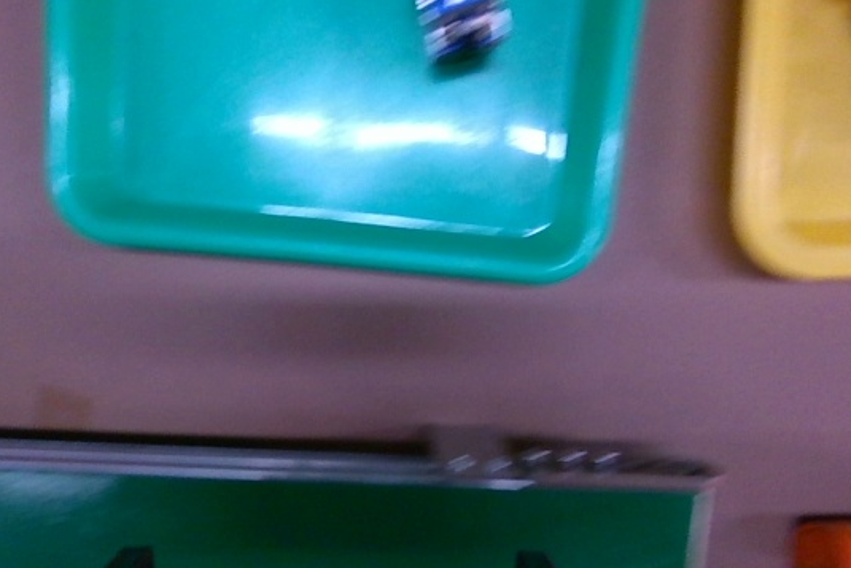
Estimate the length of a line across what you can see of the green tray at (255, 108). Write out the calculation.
Actual size ≈ 25.4 cm
Edge pixels: (48, 120), (624, 120)
Size in pixels = 624 − 48 = 576 px
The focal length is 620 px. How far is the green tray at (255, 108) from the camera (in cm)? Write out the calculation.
Distance = focal length × actual size ÷ size in pixels = 620 × 25.4 ÷ 576 = 27.3 cm
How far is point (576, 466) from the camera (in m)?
0.26
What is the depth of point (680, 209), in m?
0.29
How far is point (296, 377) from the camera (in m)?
0.31
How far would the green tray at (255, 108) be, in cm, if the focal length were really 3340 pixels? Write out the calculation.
Distance = focal length × actual size ÷ size in pixels = 3340 × 25.4 ÷ 576 = 147.3 cm
